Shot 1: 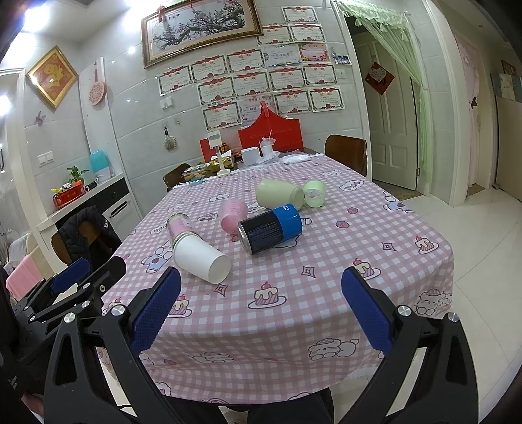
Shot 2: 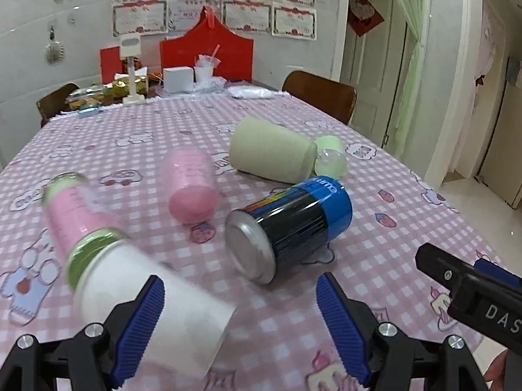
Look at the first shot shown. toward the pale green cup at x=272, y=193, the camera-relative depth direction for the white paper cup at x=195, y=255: farther
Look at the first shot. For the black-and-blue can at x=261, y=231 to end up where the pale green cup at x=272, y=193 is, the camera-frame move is 28 millimeters to the right, 80 millimeters up and 136 millimeters forward.
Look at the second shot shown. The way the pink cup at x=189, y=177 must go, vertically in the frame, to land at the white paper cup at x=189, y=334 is down.
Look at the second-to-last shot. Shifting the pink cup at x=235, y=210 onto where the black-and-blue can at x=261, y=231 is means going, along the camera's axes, 61 millimeters to the right, 40 millimeters down and 100 millimeters back.
